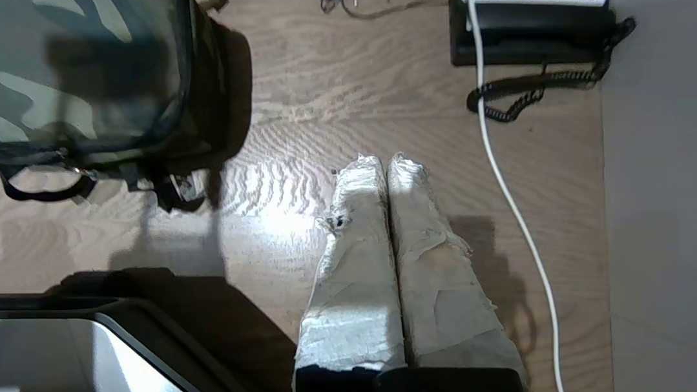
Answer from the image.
1. Between the surface at (x=577, y=236) and the surface at (x=115, y=322), which is further from where the shot was taken?
The surface at (x=577, y=236)
2. Which is the closer of the two, the surface at (x=234, y=358) or the surface at (x=10, y=125)?
The surface at (x=10, y=125)
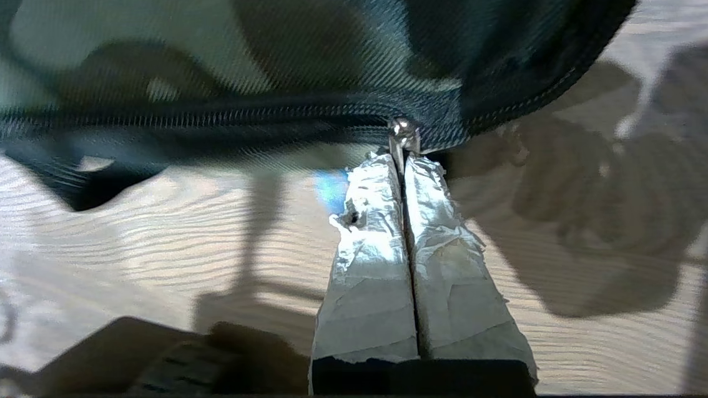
3. Between the surface at (x=560, y=125) and the surface at (x=261, y=183), which is further from where the shot was taken?
The surface at (x=261, y=183)
4. Which is the closer of the two, the surface at (x=663, y=267) or the surface at (x=293, y=344)?
The surface at (x=663, y=267)
